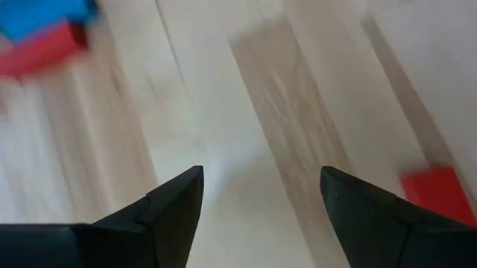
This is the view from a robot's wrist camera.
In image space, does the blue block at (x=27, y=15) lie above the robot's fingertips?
yes
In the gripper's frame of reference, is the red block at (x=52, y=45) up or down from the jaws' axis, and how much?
0.058 m up
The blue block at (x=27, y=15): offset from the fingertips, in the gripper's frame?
0.184 m left; 0.082 m up; 0.119 m forward
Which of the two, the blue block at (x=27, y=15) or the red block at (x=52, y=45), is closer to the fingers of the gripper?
the red block
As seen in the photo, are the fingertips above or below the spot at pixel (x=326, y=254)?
above
